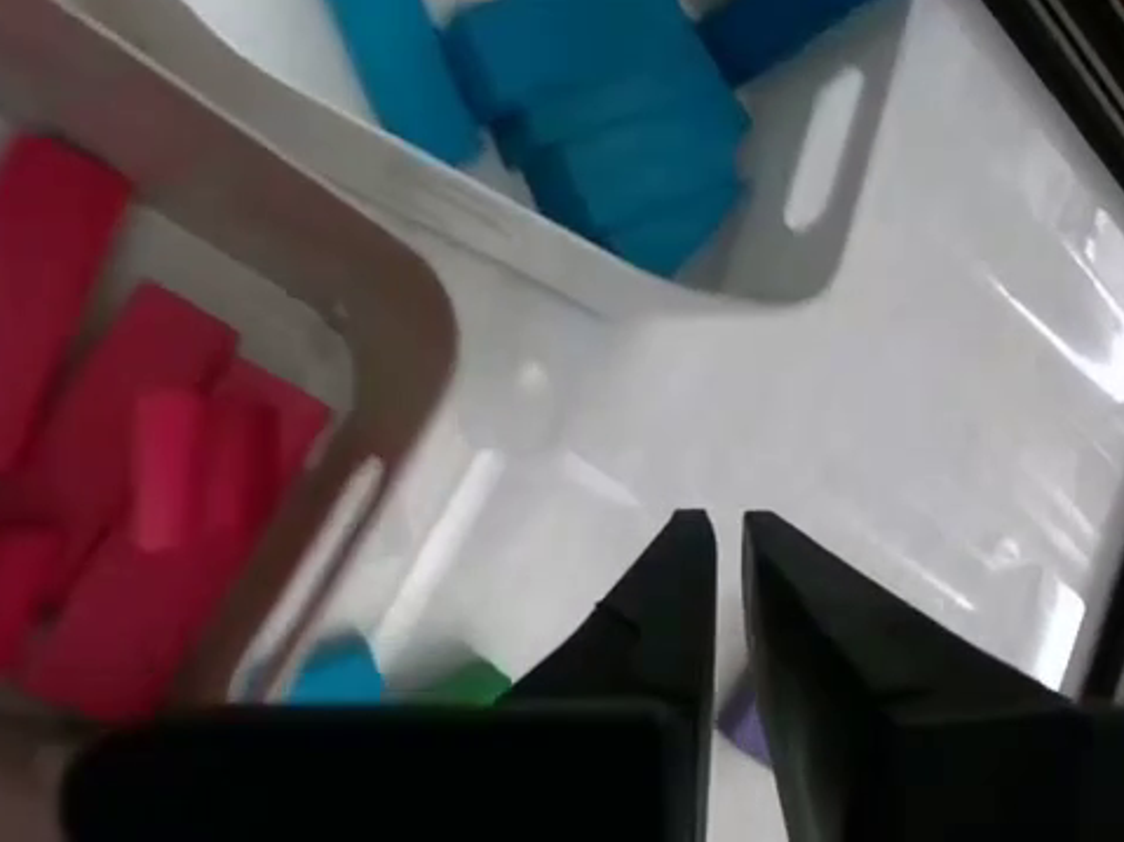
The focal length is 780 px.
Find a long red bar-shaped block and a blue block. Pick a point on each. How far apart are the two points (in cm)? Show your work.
Long red bar-shaped block: pixel (165, 348), depth ≈ 18.7 cm
Blue block: pixel (390, 34), depth ≈ 22.3 cm
Difference in the image plane ≈ 10.4 cm
Depth difference = 22.3 − 18.7 = 3.6 cm
Straight-line distance = √(difference in the image plane² + depth difference²) = √(10.4² + 3.6²) = 11.0 cm
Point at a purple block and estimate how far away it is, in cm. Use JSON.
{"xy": [740, 721], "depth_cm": 28.4}
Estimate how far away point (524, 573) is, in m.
0.248
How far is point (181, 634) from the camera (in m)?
0.183
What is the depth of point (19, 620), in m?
0.160
